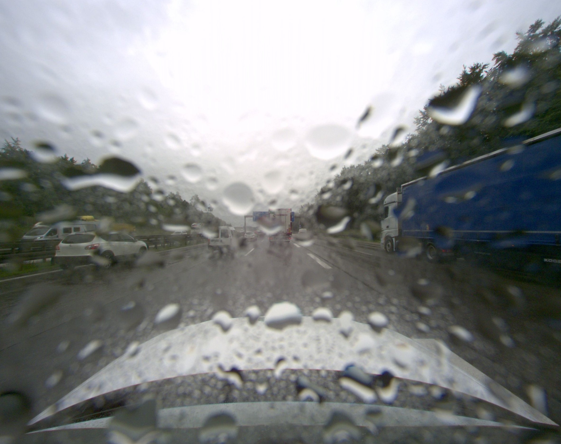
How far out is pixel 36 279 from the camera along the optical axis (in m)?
7.94

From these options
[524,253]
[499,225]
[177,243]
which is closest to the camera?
[524,253]

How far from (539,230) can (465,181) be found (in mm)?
2966

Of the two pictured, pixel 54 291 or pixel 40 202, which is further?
pixel 40 202

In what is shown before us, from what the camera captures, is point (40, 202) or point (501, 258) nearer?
point (501, 258)

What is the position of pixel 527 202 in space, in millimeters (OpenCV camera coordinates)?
(6789, -535, 6591)

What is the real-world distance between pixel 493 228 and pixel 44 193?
65.2m

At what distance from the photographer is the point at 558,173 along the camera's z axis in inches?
232

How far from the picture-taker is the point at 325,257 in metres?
12.5

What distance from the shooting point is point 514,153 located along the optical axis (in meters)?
7.01

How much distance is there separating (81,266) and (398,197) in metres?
15.6

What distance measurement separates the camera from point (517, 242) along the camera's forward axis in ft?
22.3

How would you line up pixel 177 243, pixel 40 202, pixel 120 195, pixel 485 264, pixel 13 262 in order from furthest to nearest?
1. pixel 120 195
2. pixel 40 202
3. pixel 177 243
4. pixel 13 262
5. pixel 485 264

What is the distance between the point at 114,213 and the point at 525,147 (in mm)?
86351

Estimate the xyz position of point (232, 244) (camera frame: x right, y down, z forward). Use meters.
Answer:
(-3.28, 1.51, 15.61)

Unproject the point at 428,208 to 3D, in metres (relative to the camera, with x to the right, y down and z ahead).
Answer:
(6.73, -0.58, 10.75)

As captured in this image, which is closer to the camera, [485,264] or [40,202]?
[485,264]

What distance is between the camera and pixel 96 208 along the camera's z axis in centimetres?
6064

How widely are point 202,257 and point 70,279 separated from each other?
7436 mm

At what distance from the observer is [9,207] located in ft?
125

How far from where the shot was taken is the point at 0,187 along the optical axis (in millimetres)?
38188

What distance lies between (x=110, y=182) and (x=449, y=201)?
88217 millimetres

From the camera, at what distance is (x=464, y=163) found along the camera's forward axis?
8.79m
